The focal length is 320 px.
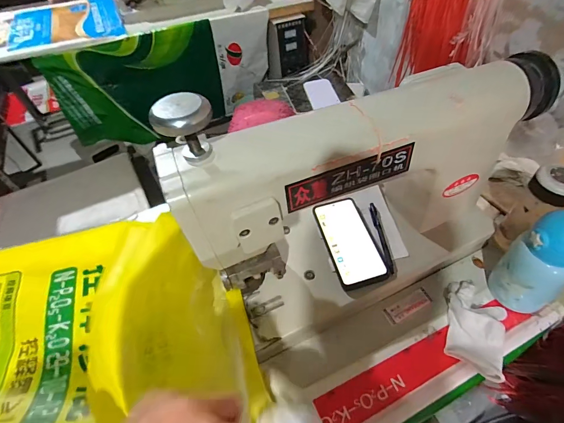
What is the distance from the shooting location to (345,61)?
1.632m

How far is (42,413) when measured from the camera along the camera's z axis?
0.382 metres

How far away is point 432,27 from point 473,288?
2.434ft

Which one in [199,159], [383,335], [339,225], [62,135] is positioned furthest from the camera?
[62,135]

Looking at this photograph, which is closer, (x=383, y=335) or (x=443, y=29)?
(x=383, y=335)

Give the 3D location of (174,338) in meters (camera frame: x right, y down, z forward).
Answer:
(-0.149, 0.180, 0.467)

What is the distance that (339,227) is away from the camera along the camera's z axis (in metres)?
0.533

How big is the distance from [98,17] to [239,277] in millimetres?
1581

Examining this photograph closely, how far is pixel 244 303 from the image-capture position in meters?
0.475

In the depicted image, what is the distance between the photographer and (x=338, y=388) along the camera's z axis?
1.409 ft

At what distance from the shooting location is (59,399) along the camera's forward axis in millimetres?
397

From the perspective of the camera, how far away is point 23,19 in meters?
1.496

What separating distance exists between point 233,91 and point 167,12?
0.453m

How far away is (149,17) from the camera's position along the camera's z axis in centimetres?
145.3

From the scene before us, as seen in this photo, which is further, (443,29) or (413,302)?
(443,29)

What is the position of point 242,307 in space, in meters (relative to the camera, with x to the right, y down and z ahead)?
(-0.054, 0.140, 0.467)

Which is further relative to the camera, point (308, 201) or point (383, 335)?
point (383, 335)

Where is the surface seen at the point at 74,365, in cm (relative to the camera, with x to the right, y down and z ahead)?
(-24.9, 18.7, 41.6)

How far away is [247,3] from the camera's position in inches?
57.48

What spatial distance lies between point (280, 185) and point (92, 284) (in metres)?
0.312

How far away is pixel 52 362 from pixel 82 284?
96 millimetres

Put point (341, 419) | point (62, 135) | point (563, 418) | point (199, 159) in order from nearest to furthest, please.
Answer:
point (199, 159)
point (341, 419)
point (563, 418)
point (62, 135)

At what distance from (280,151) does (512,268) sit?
0.383 metres
